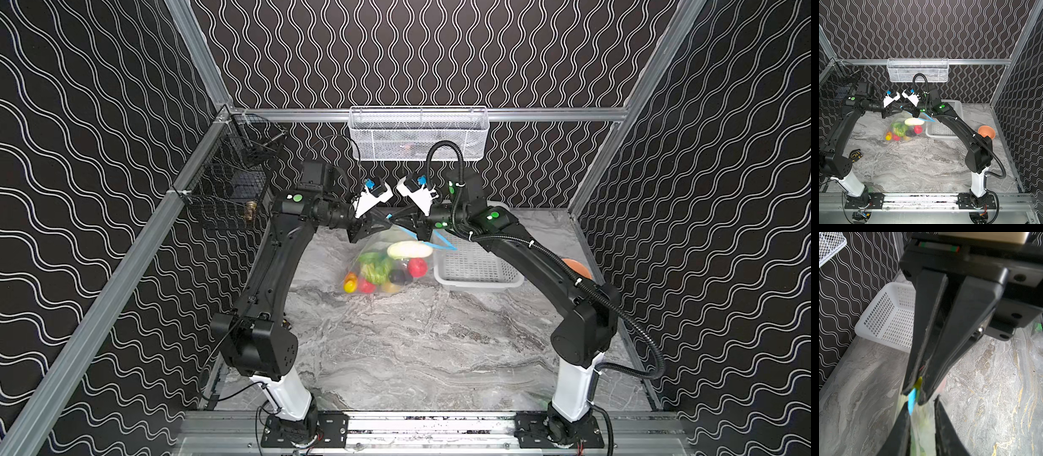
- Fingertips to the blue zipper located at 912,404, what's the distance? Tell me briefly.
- 13 millimeters.
